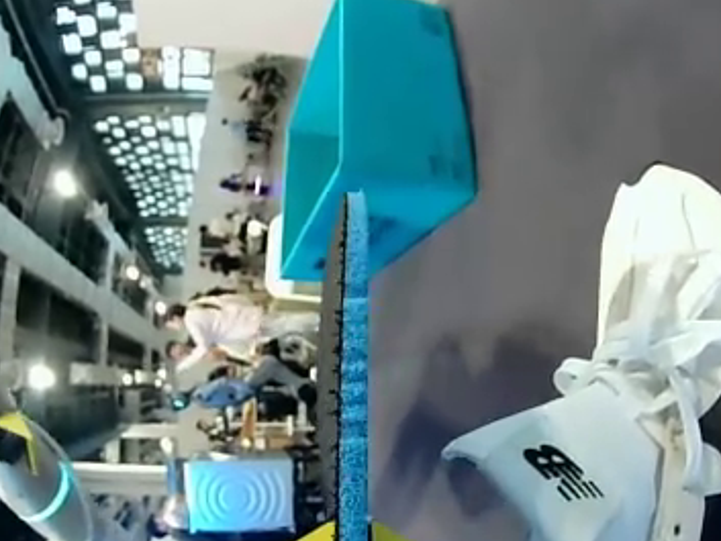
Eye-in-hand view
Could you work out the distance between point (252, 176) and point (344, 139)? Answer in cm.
About 697.2 cm
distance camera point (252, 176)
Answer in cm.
About 695.7 cm
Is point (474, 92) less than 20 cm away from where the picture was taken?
No
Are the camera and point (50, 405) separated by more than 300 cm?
Yes
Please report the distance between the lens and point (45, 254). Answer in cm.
About 548.9 cm
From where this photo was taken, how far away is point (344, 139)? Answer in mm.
About 381 mm
